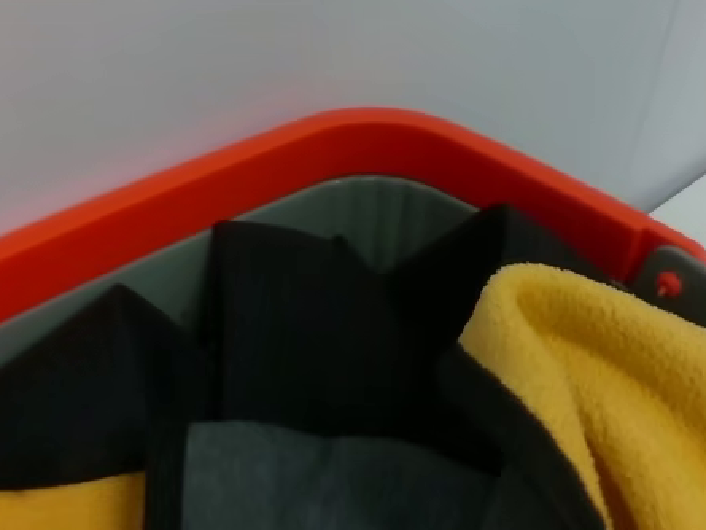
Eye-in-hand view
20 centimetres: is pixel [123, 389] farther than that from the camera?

Yes

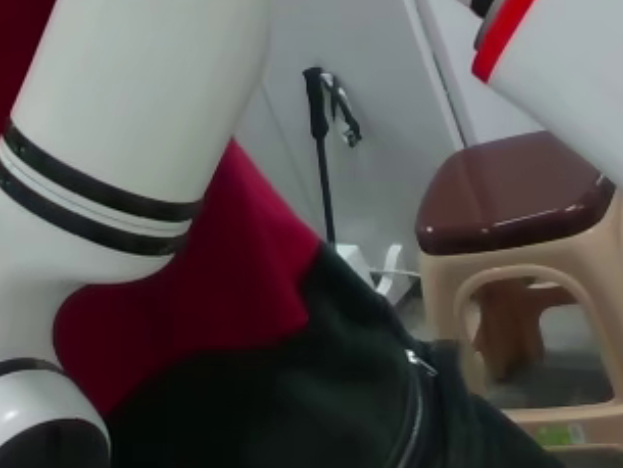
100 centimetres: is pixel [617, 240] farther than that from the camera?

Yes

